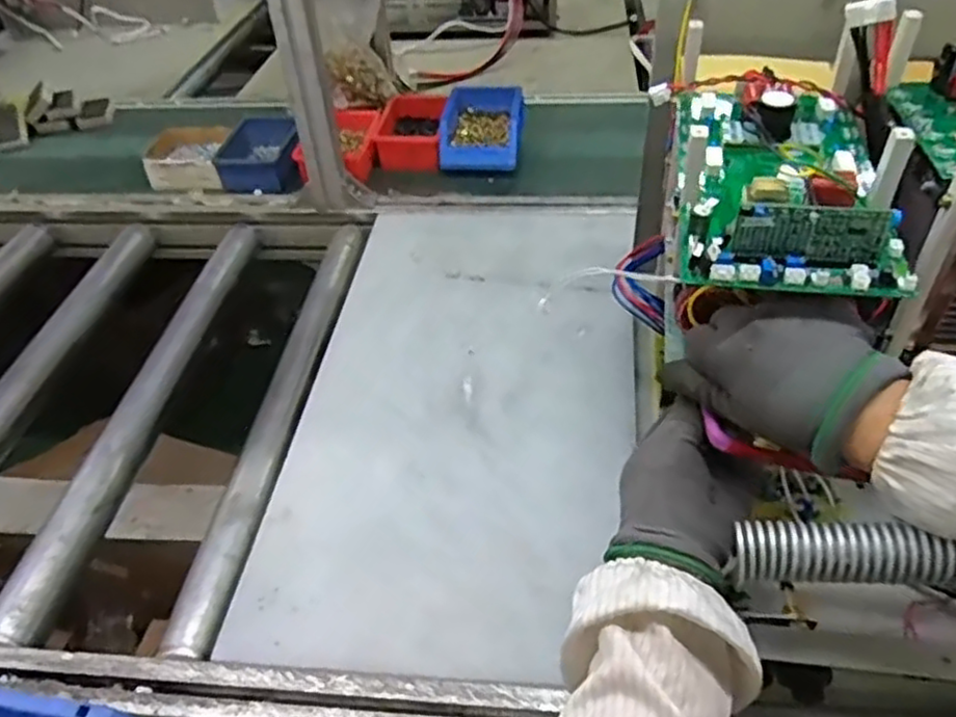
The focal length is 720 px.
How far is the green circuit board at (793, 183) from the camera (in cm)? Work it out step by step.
Edges: (673, 214), (904, 214)
Real size ≈ 15.0 cm
Size in pixels = 904 - 673 = 231 px
Distance = focal length * real size / size in pixels = 720 * 15.0 / 231 = 46.8 cm
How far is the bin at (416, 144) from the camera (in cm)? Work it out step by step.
Edges: (412, 93), (411, 171)
Real size ≈ 11.5 cm
Size in pixels = sqrt((412 - 411)^2 + (171 - 93)^2) = 78 px
Distance = focal length * real size / size in pixels = 720 * 11.5 / 78 = 106.2 cm
